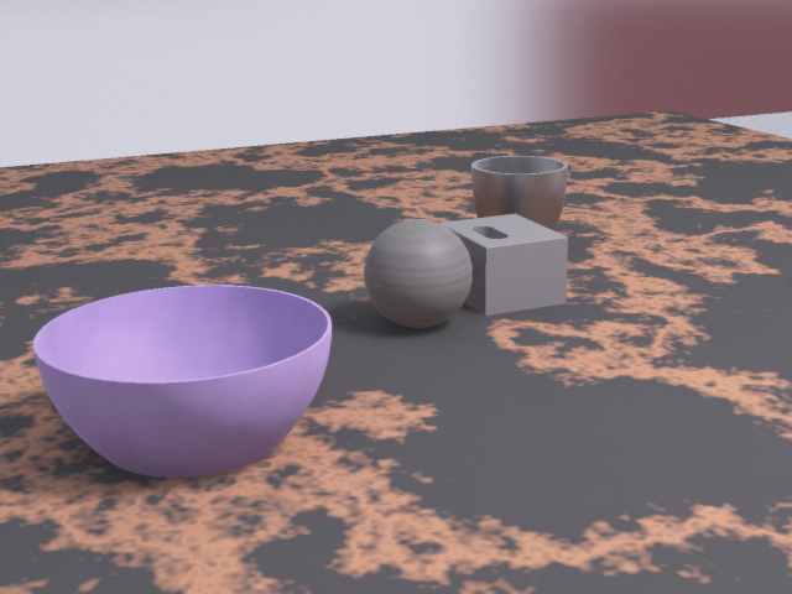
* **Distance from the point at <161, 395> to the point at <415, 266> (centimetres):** 23.0
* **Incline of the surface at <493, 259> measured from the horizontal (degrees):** 90
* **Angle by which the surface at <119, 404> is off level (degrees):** 81
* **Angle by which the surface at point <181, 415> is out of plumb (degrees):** 13
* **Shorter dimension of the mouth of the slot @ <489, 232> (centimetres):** 1.5
